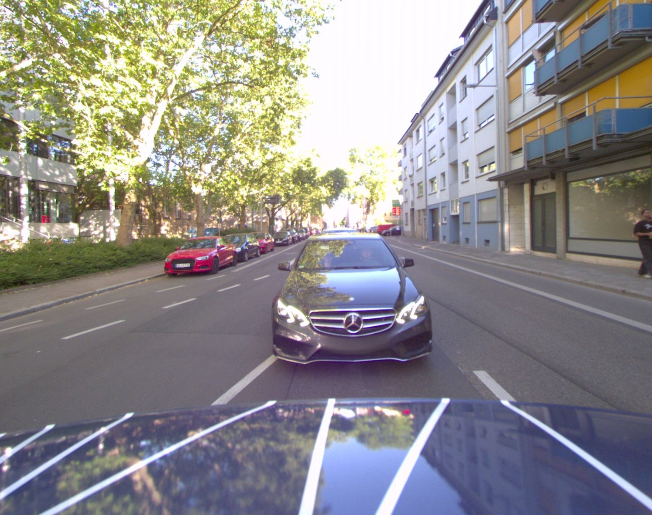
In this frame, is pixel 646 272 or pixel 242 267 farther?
pixel 242 267

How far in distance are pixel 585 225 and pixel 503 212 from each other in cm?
484

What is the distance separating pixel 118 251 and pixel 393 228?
145ft

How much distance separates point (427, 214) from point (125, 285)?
26.9 m

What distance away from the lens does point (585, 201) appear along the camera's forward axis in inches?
489

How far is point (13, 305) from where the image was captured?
330 inches

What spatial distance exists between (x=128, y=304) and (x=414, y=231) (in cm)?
3506

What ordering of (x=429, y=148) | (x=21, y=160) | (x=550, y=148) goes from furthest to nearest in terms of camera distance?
(x=429, y=148)
(x=21, y=160)
(x=550, y=148)

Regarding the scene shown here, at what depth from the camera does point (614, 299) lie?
7644mm

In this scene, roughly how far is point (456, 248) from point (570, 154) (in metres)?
12.2

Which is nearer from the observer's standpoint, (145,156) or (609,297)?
(609,297)

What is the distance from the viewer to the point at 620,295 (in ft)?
24.9

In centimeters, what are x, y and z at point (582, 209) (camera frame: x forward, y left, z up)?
(1245, -975, 183)

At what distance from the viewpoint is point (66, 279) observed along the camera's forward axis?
11041mm

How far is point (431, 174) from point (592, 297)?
24.2 m

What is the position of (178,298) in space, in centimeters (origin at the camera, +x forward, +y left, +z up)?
(897, 381, -103)

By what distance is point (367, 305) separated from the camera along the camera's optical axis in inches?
145

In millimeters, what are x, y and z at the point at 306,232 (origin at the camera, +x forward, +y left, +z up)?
(50216, 2859, 3932)

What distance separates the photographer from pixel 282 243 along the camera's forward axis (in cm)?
3173

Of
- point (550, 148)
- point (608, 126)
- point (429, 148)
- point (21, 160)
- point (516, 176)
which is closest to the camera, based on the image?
point (608, 126)

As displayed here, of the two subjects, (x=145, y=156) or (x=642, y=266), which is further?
(x=145, y=156)

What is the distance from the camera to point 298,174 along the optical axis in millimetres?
32591

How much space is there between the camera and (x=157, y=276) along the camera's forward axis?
43.1 ft
